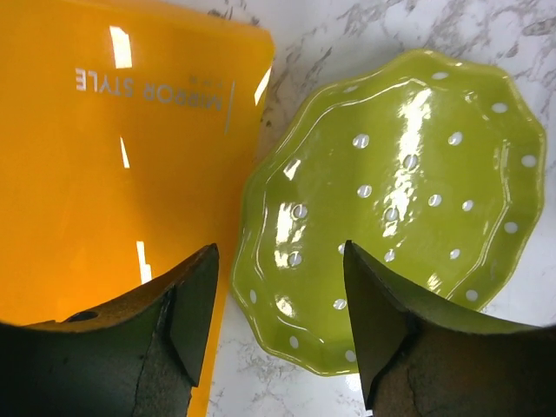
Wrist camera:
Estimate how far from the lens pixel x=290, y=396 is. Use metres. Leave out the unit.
0.245
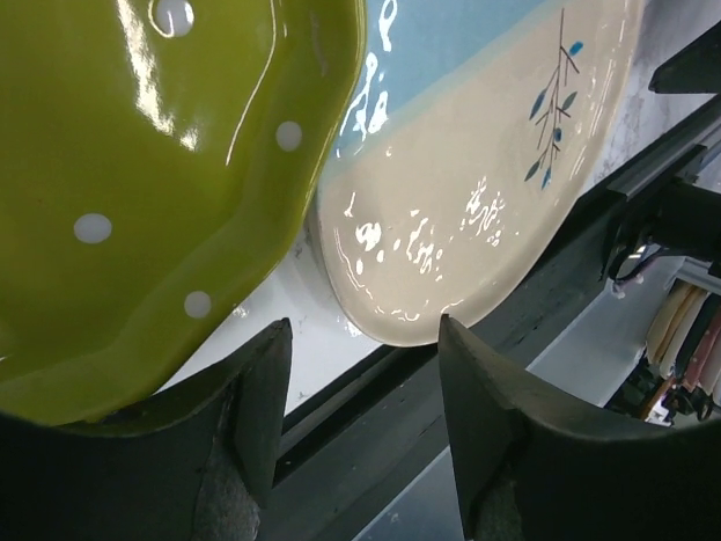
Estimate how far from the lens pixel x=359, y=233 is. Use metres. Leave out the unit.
0.176
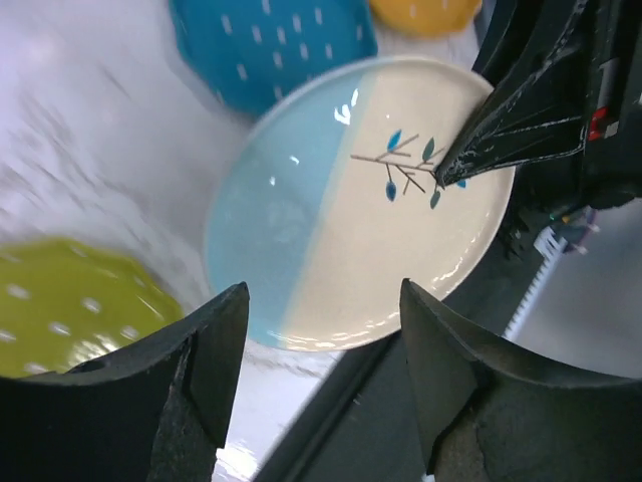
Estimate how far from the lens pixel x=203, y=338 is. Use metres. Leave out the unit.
0.095
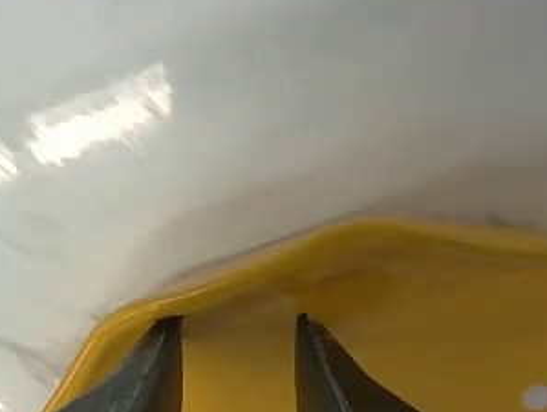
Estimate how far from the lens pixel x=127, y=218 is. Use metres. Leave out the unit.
0.154
